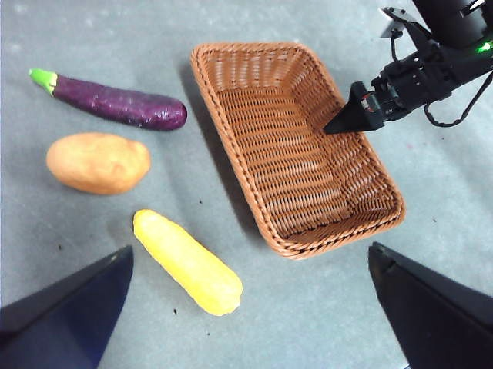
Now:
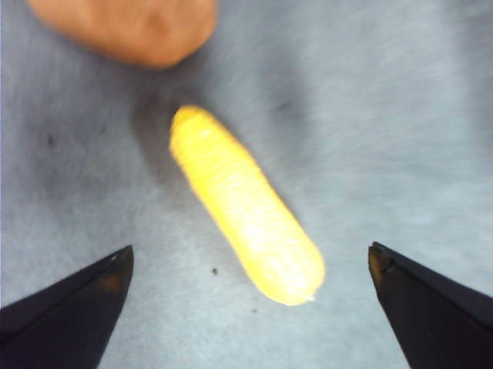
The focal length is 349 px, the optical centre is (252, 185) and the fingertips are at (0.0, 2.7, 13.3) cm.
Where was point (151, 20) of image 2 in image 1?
[116, 166]
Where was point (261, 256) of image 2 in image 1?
[200, 278]
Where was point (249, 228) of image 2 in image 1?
[189, 264]
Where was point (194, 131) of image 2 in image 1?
[147, 217]
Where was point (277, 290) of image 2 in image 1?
[214, 300]
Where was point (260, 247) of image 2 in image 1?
[198, 273]
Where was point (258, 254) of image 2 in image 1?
[197, 277]
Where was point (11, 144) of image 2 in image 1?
[35, 254]
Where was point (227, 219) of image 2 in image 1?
[175, 263]
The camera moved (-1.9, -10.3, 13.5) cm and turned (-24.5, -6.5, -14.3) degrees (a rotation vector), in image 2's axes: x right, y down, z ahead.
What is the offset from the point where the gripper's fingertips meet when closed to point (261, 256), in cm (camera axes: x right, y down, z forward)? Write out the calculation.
Match in image 1: (200, 278)
Lens distortion: small
Without the rotation = (200, 278) rotated by (24.5, 6.5, 14.3) degrees = (238, 117)
Disparity in y = 117 - 256 = -139 px
Pixels from centre = 117 - 185 = -68 px
Depth = (focal length · move down - pixels from centre · move ahead) / disparity = (349 · (-10.3) - (-68) · 13.5) / (-139) = (-3594.7 - (-918)) / (-139) = -2676.7 / (-139) = 19.3 cm
Right of the camera = (x - centre x) · depth / focal length = (261 - 252) · 19.3 / 349 = 0.5 cm
Down from the camera = (y - centre y) · depth / focal length = (256 - 185) · 19.3 / 349 = 3.9 cm
Offset = (right, down, depth) - fingertips = (0.5, 3.9, 19.3) - (0.0, 2.7, 13.3) = (0.5, 1.2, 6.0) cm
Between the fingers? no
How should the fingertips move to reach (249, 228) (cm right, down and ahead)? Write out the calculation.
Match in image 1: (189, 264)
Lens distortion: small
Without the rotation = (189, 264) rotated by (24.5, 6.5, 14.3) degrees = (231, 101)
Disparity in y = 101 - 228 = -127 px
Pixels from centre = 101 - 185 = -84 px
Depth = (focal length · move down - pixels from centre · move ahead) / disparity = (349 · (-10.3) - (-84) · 13.5) / (-127) = (-3594.7 - (-1134)) / (-127) = -2460.7 / (-127) = 19.4 cm
Right of the camera = (x - centre x) · depth / focal length = (249 - 252) · 19.4 / 349 = -0.2 cm
Down from the camera = (y - centre y) · depth / focal length = (228 - 185) · 19.4 / 349 = 2.4 cm
Offset = (right, down, depth) - fingertips = (-0.2, 2.4, 19.4) - (0.0, 2.7, 13.3) = (-0.2, -0.3, 6.1) cm
Between the fingers? no
